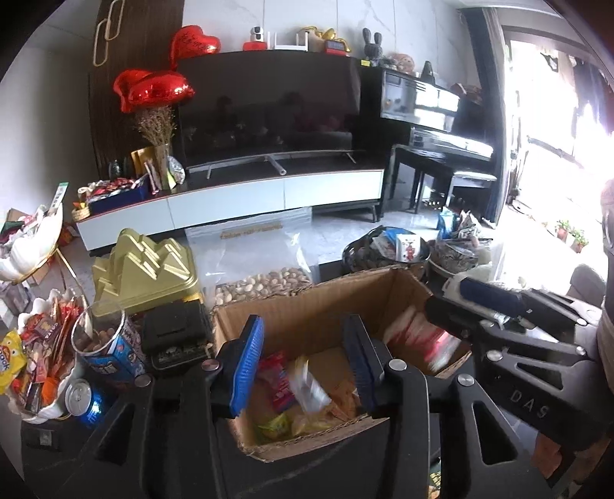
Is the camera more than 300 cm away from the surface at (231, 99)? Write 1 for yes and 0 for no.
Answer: 0
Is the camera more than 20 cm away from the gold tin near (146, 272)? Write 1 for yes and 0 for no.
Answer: 1
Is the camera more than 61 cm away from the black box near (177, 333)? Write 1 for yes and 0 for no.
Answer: 0
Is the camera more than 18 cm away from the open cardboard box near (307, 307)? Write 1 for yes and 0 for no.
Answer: 1
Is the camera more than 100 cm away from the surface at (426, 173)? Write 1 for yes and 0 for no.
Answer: 1
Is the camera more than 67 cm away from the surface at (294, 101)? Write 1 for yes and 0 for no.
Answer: 1
